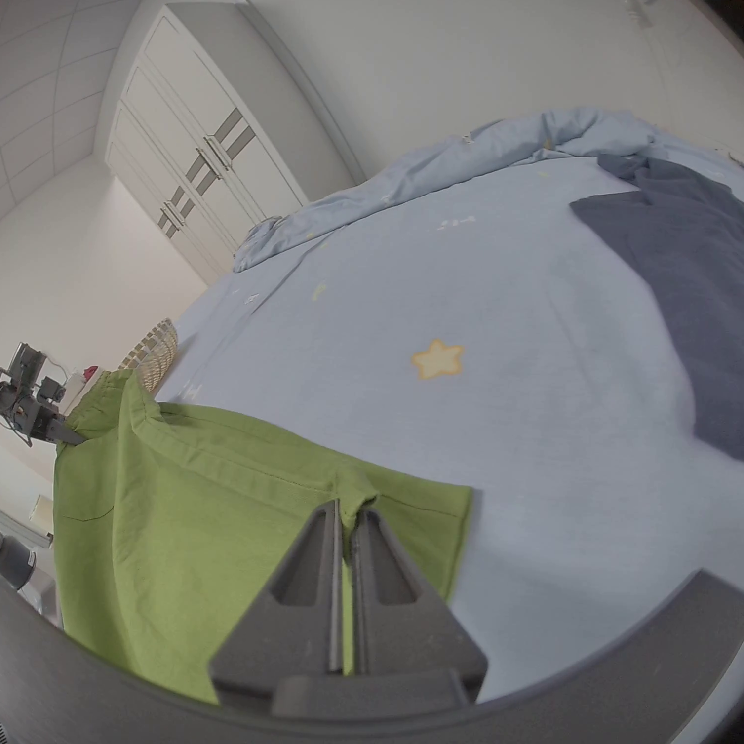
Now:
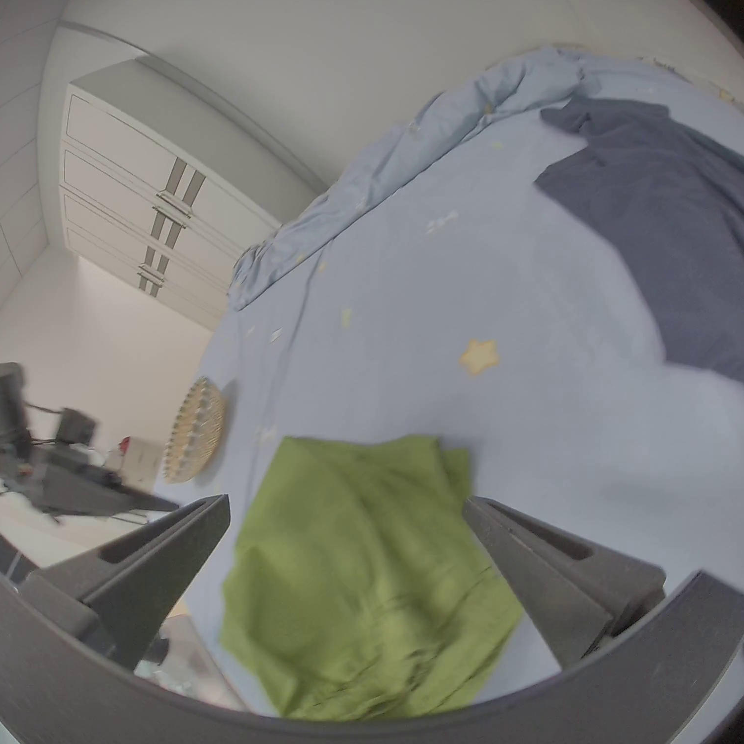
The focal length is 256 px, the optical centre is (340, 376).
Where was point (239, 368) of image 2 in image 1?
[206, 323]
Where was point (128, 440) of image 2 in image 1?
[94, 369]
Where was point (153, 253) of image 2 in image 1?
[182, 194]
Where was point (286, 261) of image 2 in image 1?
[295, 235]
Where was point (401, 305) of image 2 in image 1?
[375, 290]
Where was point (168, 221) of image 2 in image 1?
[206, 167]
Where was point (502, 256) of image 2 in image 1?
[510, 262]
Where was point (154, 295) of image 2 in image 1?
[169, 236]
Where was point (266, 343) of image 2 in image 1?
[239, 304]
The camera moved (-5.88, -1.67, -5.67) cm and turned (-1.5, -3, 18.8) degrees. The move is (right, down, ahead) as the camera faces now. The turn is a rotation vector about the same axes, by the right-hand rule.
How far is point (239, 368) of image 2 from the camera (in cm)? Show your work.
Same point in image 1: (206, 323)
Lens distortion: too large to triangulate
Depth ≈ 65.8 cm
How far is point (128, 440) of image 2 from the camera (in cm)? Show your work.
Same point in image 1: (94, 369)
Lens distortion: too large to triangulate
Depth ≈ 236.0 cm
